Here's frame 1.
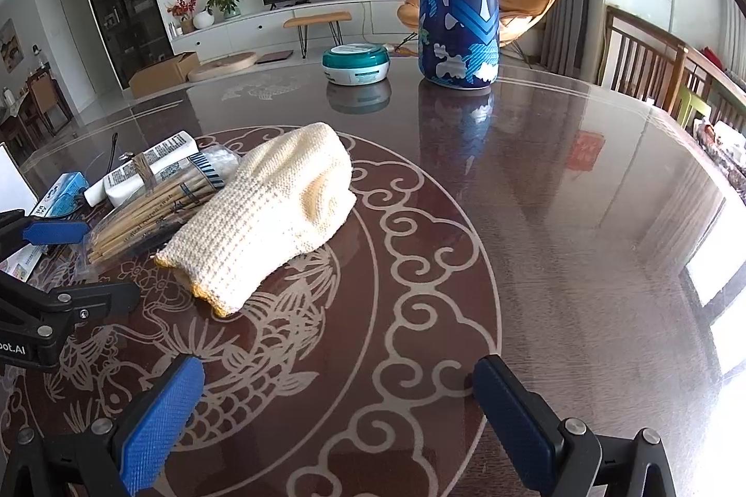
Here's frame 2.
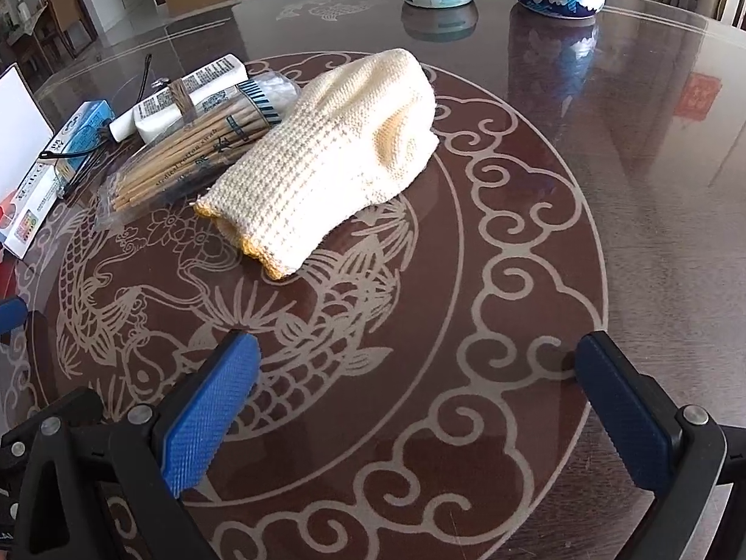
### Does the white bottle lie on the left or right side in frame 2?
Left

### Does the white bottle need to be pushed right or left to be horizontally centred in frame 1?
Right

